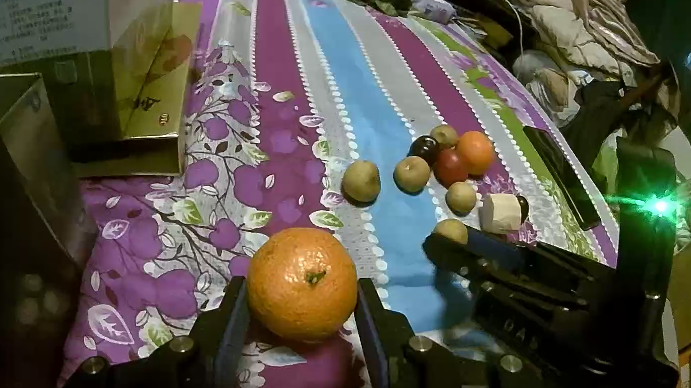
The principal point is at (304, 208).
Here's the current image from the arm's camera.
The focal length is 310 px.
Roughly where is the black phone relative to the camera, in meters? Use x right, y down, z forward for the axes and give x, y, z.
0.336, -0.046, 0.300
